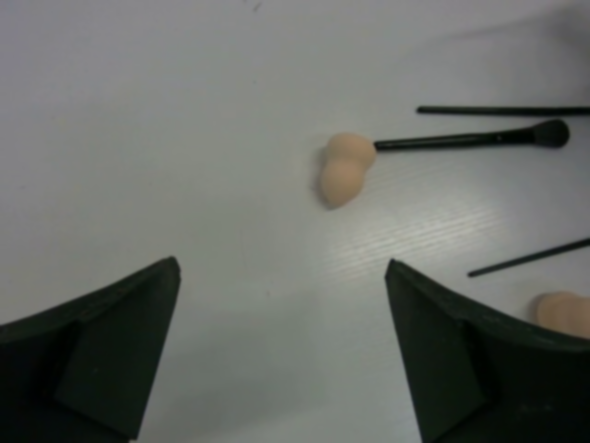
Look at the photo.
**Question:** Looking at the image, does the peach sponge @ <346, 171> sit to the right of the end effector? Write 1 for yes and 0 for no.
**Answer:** 1

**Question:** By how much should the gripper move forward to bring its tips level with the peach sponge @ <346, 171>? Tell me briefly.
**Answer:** Roughly 124 mm.

